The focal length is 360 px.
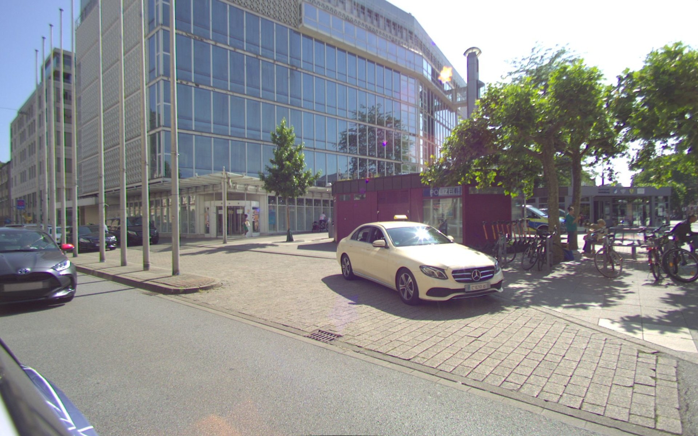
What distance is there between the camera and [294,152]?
2185 centimetres

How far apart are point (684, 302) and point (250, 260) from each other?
484 inches

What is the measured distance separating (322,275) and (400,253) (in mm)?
3734

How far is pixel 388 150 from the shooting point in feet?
162

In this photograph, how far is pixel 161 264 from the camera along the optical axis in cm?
1374

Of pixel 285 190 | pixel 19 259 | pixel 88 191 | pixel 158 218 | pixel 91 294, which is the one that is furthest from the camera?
pixel 88 191

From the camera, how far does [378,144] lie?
156 feet

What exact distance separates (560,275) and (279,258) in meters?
9.63

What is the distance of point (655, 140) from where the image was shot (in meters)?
13.6

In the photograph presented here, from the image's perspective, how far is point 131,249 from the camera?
22.0 m

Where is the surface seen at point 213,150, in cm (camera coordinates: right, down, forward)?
(-1195, -595, 3345)

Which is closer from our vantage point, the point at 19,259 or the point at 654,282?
the point at 19,259

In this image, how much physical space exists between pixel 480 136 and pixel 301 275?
7086mm

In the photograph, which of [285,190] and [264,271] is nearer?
[264,271]

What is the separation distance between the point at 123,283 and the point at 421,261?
7.83 meters

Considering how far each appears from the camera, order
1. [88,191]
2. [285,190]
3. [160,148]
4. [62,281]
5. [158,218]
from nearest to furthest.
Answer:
[62,281] < [285,190] < [160,148] < [158,218] < [88,191]

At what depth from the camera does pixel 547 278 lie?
27.3 ft

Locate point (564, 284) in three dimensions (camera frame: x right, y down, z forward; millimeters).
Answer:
(4609, 1382, 7586)

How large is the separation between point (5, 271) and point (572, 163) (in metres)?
17.4

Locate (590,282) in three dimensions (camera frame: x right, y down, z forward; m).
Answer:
(5.27, 1.37, 7.74)

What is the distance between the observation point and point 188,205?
96.8 ft

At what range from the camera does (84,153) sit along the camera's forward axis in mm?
44517

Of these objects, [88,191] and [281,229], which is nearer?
[281,229]
